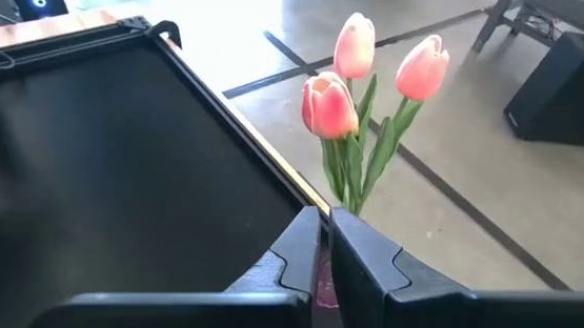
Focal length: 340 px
(1) What's the z-distance of the point at [557, 187] from the camera in metres? Round it. Digits only.
Solution: 1.8
(2) Order the point at [519, 95] and the point at [120, 73] by distance to the camera: which is closest?
Solution: point at [120, 73]
(3) In three-dimensional space, how far apart are the point at [579, 207] and the point at [120, 73] in metres? Round it. Digits only.
Solution: 2.1
(4) Which one is more distant from the lens: the point at [477, 167] or the point at [382, 207]?
Solution: point at [477, 167]
(5) Which one is more in the foreground, the point at [579, 207] or the point at [9, 67]?
Solution: point at [9, 67]
(6) Compute the norm of the vector from the point at [557, 187] to the point at [477, 167]. In metres, please. Round it. Digits only.
Solution: 0.4
(7) What's the straight distance from the point at [9, 67] over to the point at [519, 95] in metres? Round it. Digits only.
Solution: 2.3
